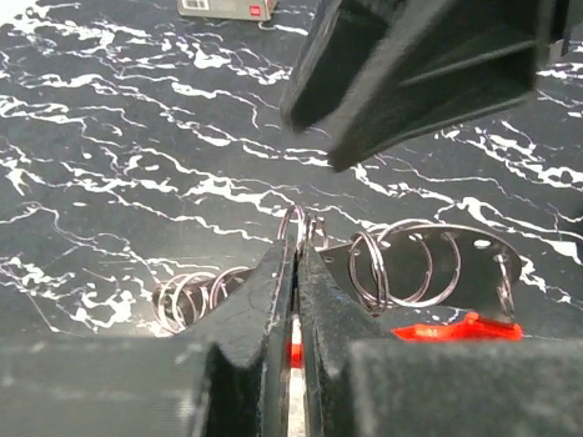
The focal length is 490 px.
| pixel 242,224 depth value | 0.403 m |
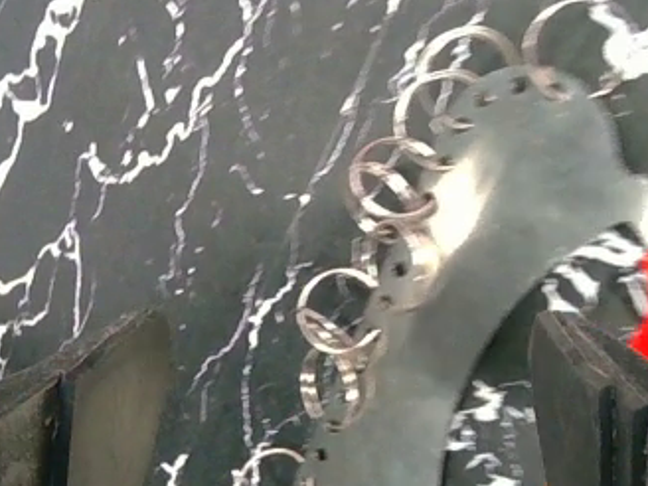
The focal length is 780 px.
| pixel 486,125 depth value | 0.188 m |
